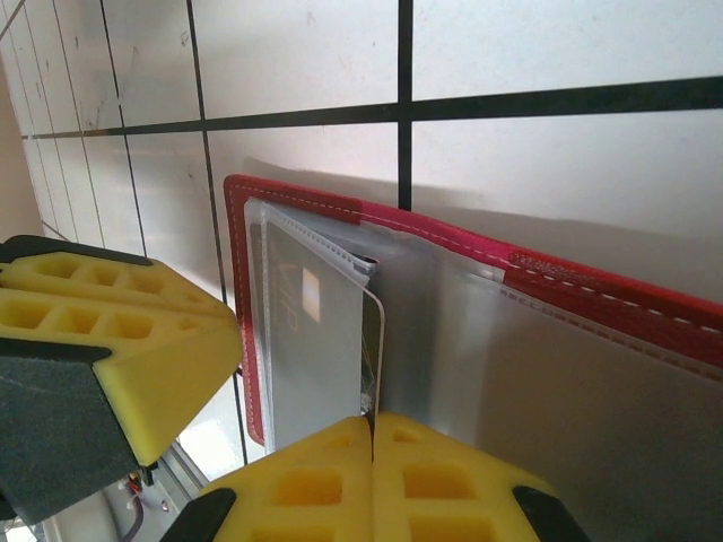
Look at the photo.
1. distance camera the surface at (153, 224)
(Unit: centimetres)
23.3
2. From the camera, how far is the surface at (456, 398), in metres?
0.093
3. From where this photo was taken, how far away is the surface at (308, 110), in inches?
4.6
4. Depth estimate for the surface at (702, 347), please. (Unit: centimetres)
6.0
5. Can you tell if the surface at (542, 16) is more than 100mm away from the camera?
No.
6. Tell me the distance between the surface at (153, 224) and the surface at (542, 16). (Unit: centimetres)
21.5
